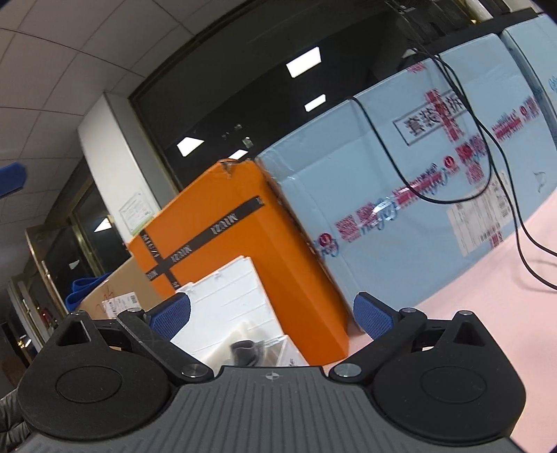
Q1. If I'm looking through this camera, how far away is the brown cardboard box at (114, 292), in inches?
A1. 18.8 in

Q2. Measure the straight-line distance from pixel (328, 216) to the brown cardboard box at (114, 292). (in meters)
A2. 0.465 m

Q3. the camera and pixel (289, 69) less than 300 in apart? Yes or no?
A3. yes

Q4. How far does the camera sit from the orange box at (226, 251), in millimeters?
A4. 304 mm

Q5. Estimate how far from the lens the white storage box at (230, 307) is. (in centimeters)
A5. 29.1 cm

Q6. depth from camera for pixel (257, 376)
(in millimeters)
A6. 56 mm

